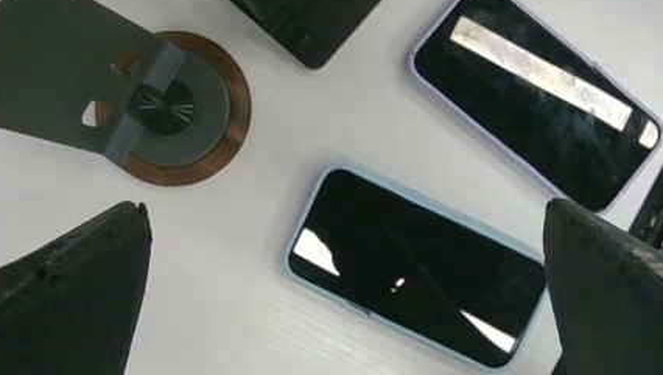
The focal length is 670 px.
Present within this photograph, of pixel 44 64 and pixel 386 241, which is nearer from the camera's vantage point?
pixel 44 64

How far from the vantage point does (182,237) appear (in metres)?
0.413

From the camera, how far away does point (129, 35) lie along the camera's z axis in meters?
0.321

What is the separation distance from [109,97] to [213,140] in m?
0.079

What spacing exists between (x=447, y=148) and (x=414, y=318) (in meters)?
0.102

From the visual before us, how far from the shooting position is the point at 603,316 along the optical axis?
0.368 ft

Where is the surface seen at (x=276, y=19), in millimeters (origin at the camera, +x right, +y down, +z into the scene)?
(-31, -94, 371)

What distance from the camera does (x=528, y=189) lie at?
0.404 meters

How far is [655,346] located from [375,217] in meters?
0.304

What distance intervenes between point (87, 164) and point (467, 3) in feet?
0.815

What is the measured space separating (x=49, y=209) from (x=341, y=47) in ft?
0.666

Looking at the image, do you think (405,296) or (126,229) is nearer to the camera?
(126,229)

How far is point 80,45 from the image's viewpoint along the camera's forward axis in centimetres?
30.0

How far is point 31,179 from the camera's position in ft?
1.360

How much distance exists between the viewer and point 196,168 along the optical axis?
40.3cm

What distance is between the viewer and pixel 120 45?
320 millimetres

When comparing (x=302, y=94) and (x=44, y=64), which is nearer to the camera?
(x=44, y=64)

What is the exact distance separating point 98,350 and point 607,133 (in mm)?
344

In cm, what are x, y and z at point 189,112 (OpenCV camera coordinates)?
(-8.4, -4.5, 39.7)

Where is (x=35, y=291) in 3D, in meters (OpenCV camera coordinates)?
(-0.042, 0.015, 0.097)

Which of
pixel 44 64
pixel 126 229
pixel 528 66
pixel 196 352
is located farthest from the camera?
pixel 196 352

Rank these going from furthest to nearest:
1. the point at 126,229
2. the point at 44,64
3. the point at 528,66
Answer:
1. the point at 528,66
2. the point at 44,64
3. the point at 126,229

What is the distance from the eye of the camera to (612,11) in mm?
397
